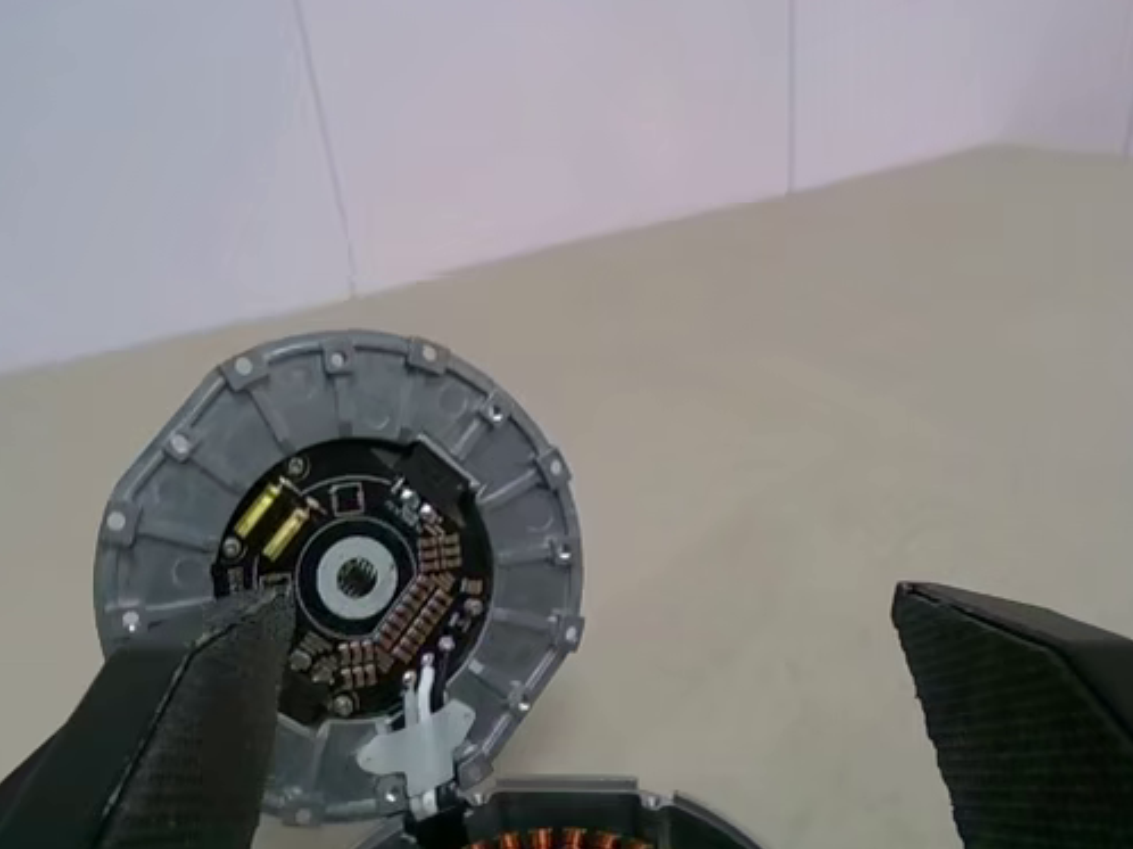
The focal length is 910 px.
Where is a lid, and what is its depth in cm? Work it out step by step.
Pixel: (353, 472)
Endpoints: (185, 403), (514, 727)
Apparent span = sqrt((514 - 185)**2 + (727 - 403)**2) = 462 px
True span ~ 9.0 cm
Distance from the camera = focal length * true span / apparent span = 910 * 9.0 / 462 = 17.7 cm
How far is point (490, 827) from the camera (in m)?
0.182
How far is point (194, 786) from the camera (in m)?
0.073
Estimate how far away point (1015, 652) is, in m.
0.079
